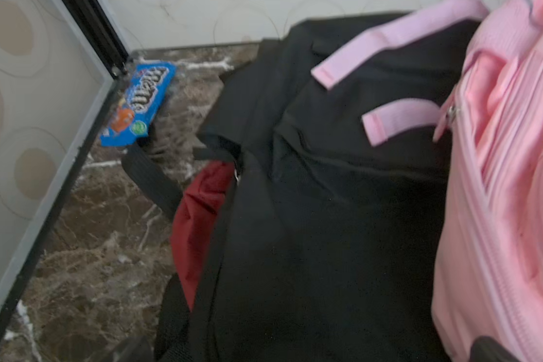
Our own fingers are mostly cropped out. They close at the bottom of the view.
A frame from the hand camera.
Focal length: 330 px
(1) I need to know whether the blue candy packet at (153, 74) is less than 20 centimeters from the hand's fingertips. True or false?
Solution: false
